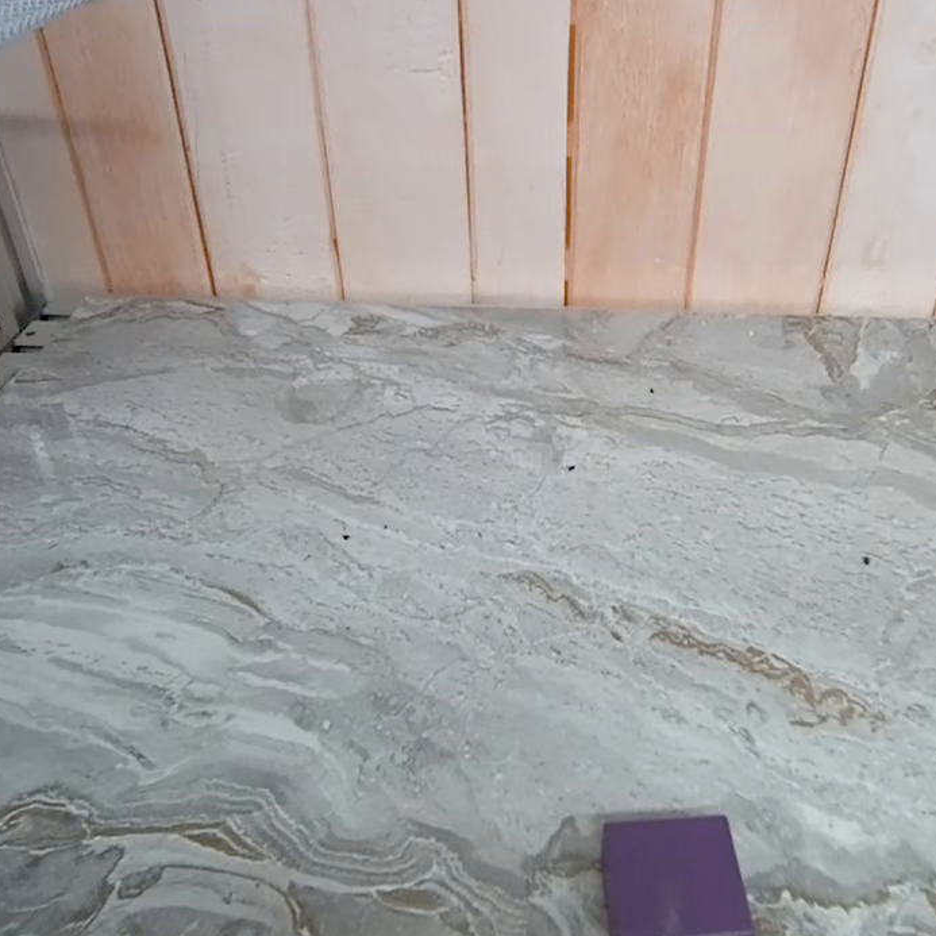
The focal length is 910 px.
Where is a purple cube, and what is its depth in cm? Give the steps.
Location: (669, 859)
Edges: (607, 902), (742, 888)
Size in the image = sqrt((742 - 607)**2 + (902 - 888)**2) = 136 px
Actual size ~ 3.0 cm
Distance = focal length * actual size / size in the image = 910 * 3.0 / 136 = 20.1 cm
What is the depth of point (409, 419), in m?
0.362
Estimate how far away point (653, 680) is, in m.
0.266
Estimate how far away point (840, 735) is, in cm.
25.4
